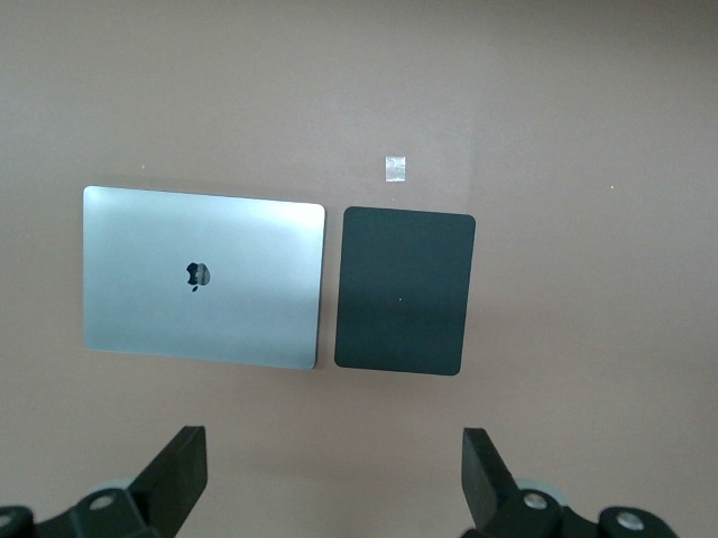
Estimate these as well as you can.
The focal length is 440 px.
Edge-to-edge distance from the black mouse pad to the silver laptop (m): 0.024
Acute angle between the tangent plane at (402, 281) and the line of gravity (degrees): 90
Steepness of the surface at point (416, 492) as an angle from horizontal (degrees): 0
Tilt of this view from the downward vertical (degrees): 7
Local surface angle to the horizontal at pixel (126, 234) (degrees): 1
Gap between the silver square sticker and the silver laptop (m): 0.086
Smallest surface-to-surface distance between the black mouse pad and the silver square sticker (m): 0.035
